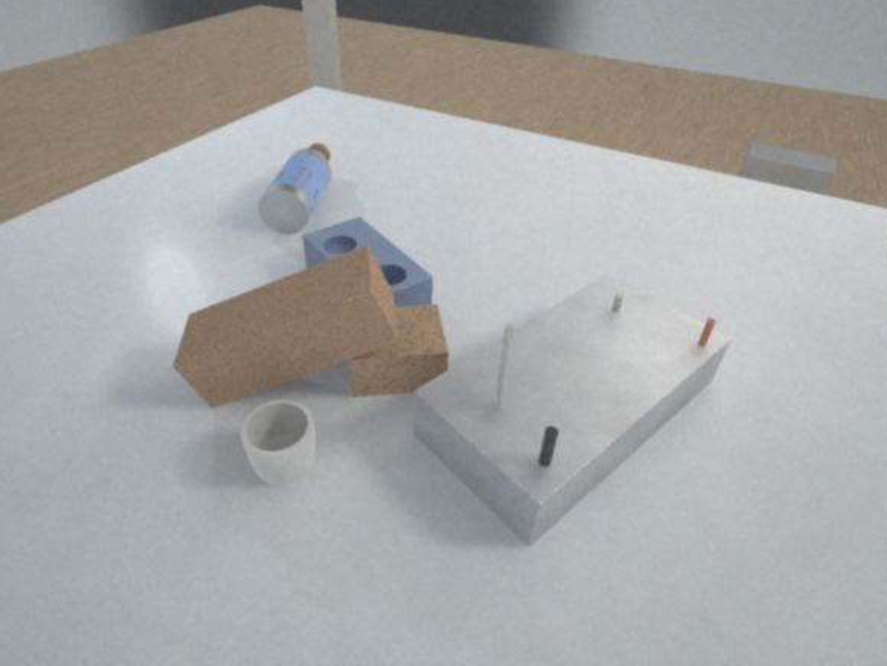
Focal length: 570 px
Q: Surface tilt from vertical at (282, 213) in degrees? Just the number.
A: 0
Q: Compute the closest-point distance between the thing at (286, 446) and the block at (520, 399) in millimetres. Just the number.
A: 68
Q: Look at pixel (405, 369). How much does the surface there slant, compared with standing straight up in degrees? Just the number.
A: 0
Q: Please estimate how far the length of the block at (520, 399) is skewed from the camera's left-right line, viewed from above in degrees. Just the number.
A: 42
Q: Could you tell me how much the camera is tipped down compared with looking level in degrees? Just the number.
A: 41
